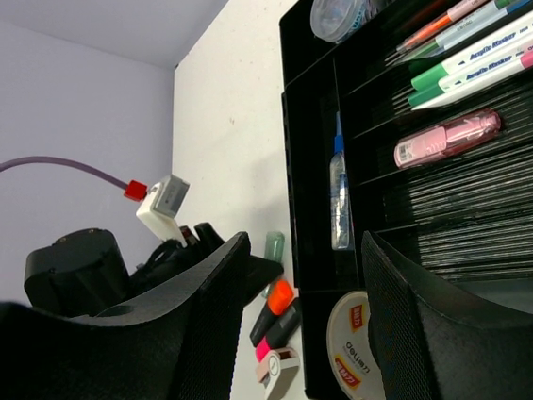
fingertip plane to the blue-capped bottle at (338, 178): 6 in
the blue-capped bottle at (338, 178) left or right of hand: Right
